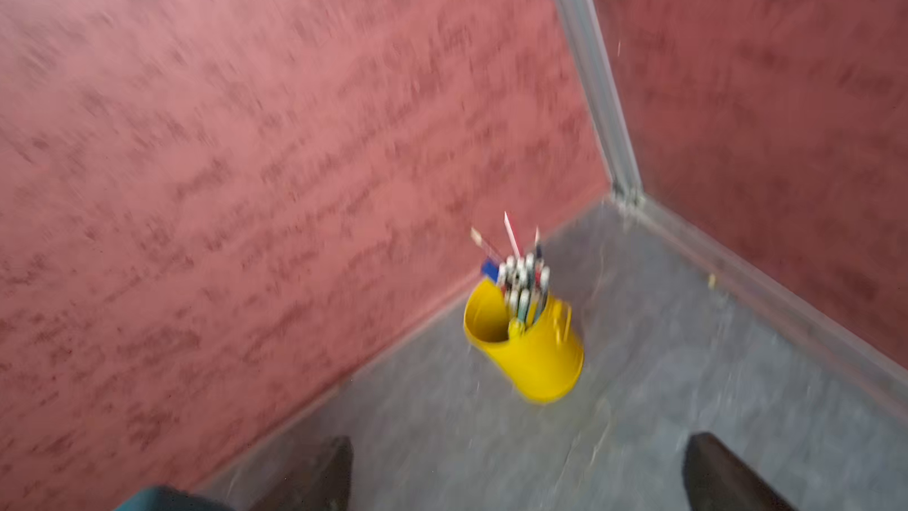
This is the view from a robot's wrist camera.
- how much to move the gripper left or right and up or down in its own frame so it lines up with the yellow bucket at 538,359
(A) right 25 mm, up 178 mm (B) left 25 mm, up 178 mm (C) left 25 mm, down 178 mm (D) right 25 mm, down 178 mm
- D
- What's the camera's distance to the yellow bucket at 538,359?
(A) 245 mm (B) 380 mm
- B
